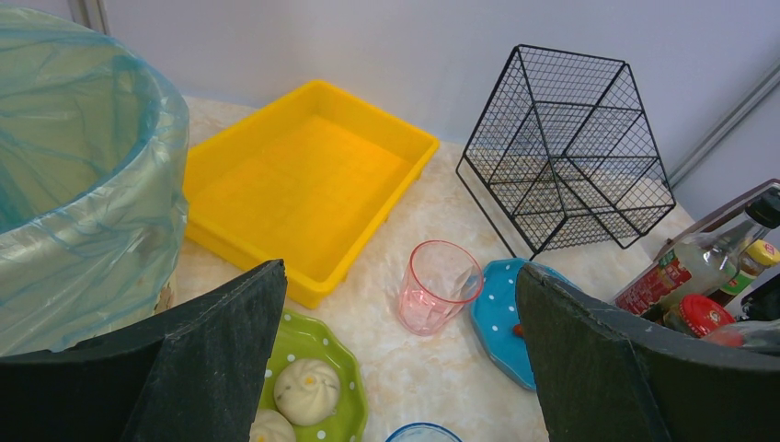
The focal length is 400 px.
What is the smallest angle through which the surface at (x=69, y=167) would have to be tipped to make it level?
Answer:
77°
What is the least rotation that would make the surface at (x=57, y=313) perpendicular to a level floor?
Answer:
3°
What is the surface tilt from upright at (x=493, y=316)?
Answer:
88°
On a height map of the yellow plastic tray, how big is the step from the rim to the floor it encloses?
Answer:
6.1 centimeters
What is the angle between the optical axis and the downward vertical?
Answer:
47°
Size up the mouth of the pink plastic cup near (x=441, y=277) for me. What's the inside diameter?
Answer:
7.5 centimeters
